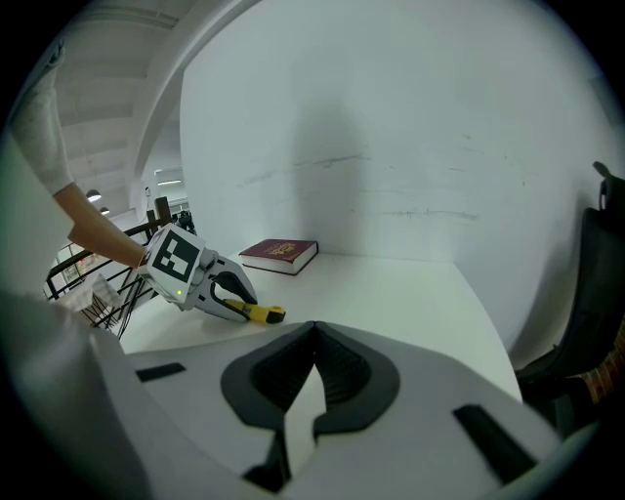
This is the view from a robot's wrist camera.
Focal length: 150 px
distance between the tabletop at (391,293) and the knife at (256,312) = 26.9 cm
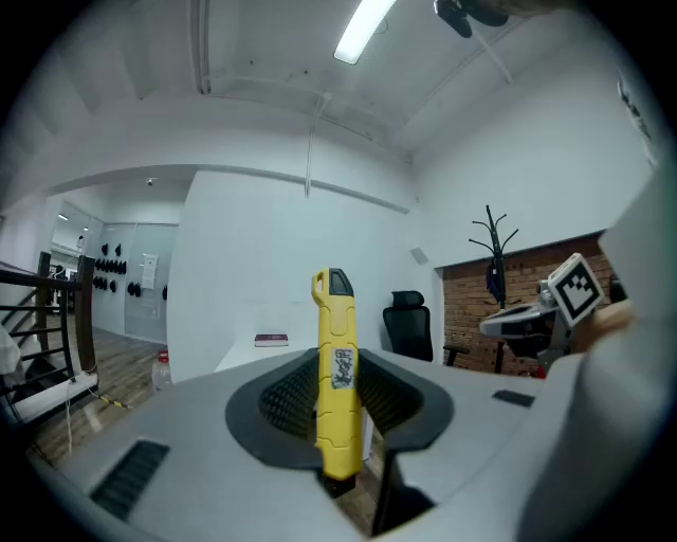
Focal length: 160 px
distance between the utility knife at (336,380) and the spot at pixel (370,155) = 231.7 cm
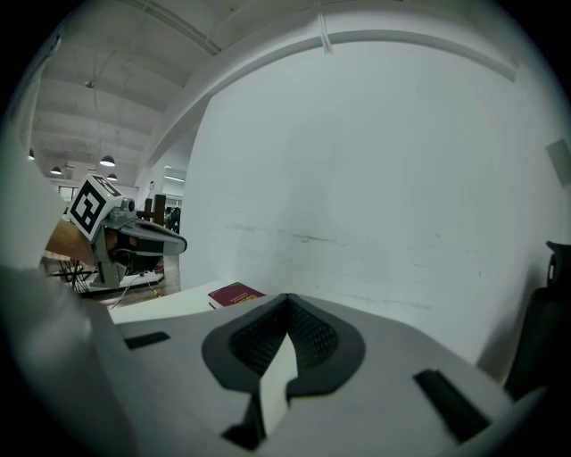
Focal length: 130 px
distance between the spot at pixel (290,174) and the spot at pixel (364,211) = 27.5 cm
